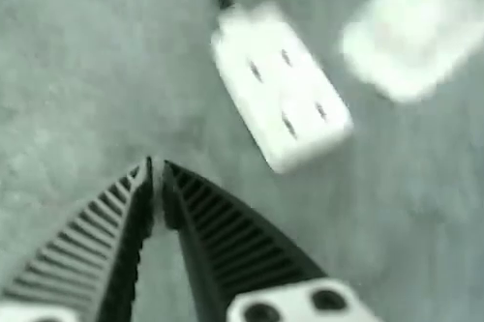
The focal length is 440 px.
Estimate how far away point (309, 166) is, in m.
0.162
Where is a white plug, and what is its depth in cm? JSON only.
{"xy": [295, 114], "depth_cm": 14.4}
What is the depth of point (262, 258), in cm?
8.9
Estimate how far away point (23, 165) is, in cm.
16.7
